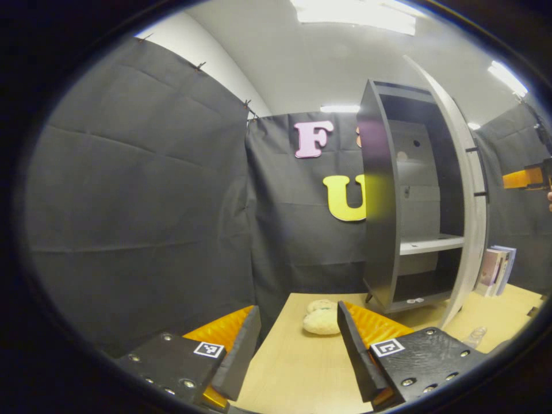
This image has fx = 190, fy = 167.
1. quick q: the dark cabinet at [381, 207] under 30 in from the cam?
Yes.
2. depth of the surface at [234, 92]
Approx. 72.0 in.
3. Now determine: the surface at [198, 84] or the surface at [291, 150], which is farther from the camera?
The surface at [291, 150].
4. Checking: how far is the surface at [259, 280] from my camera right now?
Approx. 42.2 in.
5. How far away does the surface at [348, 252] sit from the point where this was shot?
Approx. 38.6 in.
